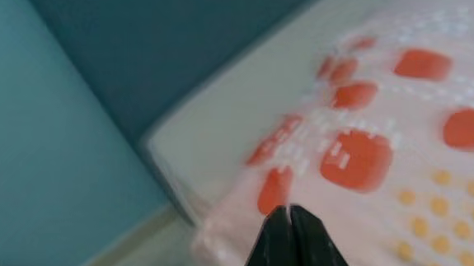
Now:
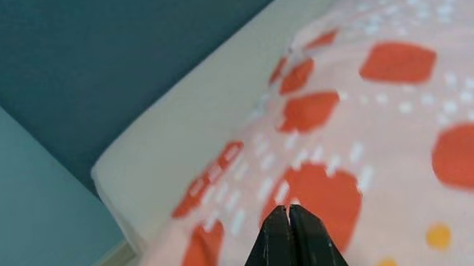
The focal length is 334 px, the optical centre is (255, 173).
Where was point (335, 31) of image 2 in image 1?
[374, 39]
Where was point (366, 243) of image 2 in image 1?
[394, 180]
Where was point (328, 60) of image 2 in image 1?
[369, 60]
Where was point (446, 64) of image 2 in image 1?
[458, 68]
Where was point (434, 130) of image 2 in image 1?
[445, 113]
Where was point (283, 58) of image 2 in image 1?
[330, 57]
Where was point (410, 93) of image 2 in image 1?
[430, 87]
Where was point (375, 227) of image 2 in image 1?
[401, 171]
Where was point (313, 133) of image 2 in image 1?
[359, 111]
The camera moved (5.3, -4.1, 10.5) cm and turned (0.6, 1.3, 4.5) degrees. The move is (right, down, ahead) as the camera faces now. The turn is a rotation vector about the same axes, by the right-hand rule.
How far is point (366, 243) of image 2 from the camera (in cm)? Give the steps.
Match in image 1: (394, 180)
Lens distortion: small
With the camera's turn undone = (394, 180) rotated by (-0.6, -1.3, -4.5) degrees = (385, 173)
Parallax in y = 173 - 243 = -70 px
Pixels from centre = 173 - 173 = 0 px
Depth = (focal length · move down - pixels from centre · move ahead) / parallax = (334 · (-4.1) - 0 · 10.5) / (-70) = (-1369.4 - 0) / (-70) = -1369.4 / (-70) = 19.6 cm
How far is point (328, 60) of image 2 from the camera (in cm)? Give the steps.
Match in image 1: (369, 60)
Lens distortion: small
With the camera's turn undone = (369, 60) rotated by (-0.6, -1.3, -4.5) degrees = (351, 56)
Parallax in x = 351 - 328 = 23 px
Pixels from centre = 351 - 255 = 96 px
Depth = (focal length · move right - pixels from centre · move ahead) / parallax = (334 · 5.3 - 96 · 10.5) / 23 = (1770.2 - 1008) / 23 = 762.2 / 23 = 33.1 cm
